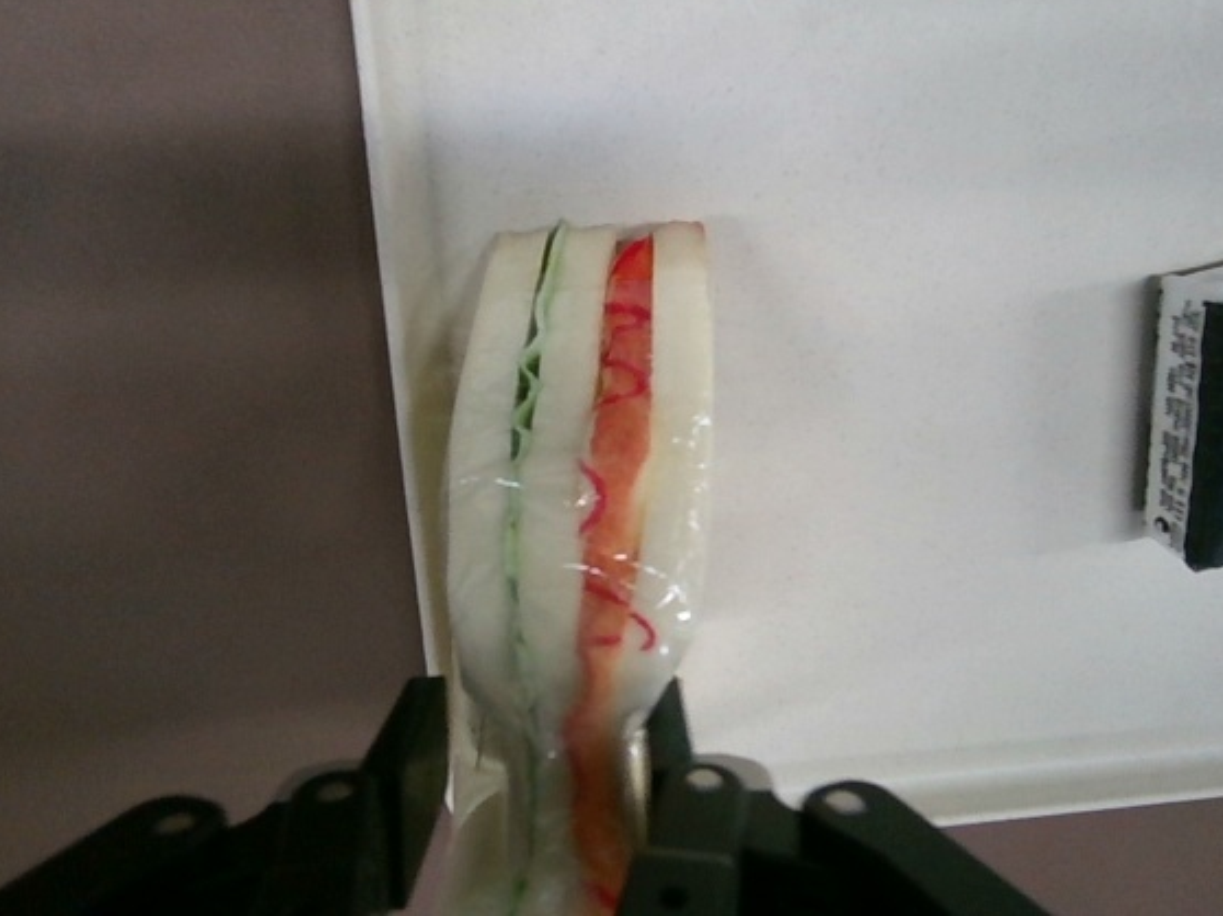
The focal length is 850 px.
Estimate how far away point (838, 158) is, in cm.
19.3
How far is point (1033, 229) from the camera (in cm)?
20.4
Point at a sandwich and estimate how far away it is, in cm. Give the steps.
Pixel: (588, 434)
Edges: (447, 564), (698, 574)
Apparent size = √((698 - 447)² + (574 - 564)²) = 251 px
Real size ≈ 4.0 cm
Depth = focal length · real size / apparent size = 850 · 4.0 / 251 = 13.5 cm
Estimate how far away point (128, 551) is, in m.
0.21
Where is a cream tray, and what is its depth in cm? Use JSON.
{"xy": [936, 152], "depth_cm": 19.5}
